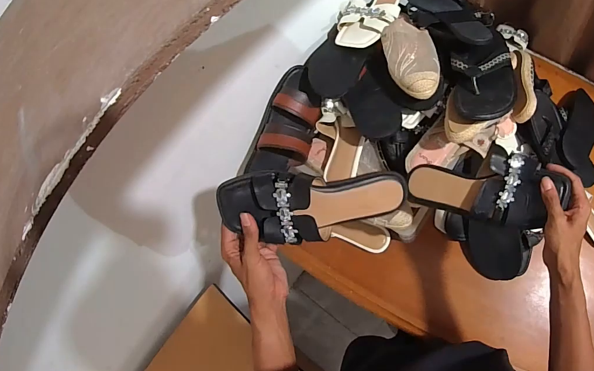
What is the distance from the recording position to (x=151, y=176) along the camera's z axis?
571 millimetres

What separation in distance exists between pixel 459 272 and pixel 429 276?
0.213 feet

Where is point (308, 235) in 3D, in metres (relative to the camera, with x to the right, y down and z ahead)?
(0.013, 0.063, 0.457)

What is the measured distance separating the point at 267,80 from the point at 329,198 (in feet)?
0.967

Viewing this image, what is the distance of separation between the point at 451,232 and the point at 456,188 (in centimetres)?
26.2

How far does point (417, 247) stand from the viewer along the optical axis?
0.731 metres

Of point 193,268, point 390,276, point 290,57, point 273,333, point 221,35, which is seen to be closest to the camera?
point 273,333

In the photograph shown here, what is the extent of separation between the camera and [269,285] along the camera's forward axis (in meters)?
0.457

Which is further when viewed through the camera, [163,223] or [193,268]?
[193,268]

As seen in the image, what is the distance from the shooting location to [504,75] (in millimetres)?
513

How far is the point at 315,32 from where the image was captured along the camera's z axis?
0.646 meters

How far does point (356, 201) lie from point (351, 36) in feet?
1.063

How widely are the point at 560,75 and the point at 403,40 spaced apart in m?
0.511

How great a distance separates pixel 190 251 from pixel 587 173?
890 mm

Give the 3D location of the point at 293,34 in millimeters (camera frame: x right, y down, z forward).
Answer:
(-14, -270, 614)

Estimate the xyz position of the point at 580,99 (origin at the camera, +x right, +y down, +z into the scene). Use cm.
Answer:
(65.0, -18.4, 62.7)

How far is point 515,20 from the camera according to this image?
2.500ft

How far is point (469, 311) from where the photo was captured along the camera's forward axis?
2.181 feet

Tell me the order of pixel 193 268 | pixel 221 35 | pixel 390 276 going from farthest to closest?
1. pixel 193 268
2. pixel 390 276
3. pixel 221 35

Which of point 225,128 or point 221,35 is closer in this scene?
point 221,35

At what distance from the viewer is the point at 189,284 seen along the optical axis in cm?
85.0

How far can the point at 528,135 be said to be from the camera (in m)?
0.614

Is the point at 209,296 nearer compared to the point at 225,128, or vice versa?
the point at 225,128
